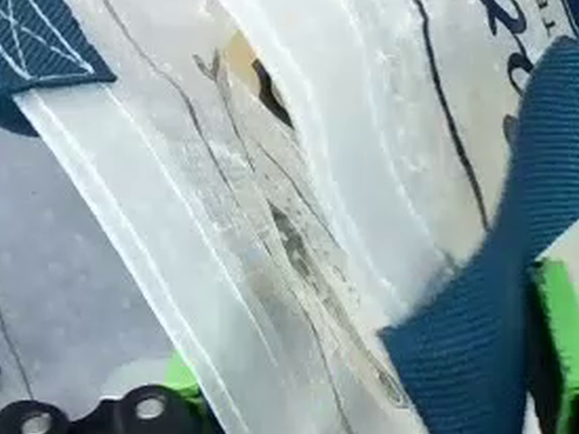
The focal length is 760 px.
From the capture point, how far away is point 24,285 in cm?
175.6

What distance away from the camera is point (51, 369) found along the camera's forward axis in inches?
70.42

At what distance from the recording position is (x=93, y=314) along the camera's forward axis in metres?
1.696

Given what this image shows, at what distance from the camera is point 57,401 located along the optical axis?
1.803m

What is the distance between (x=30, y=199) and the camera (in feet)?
5.522
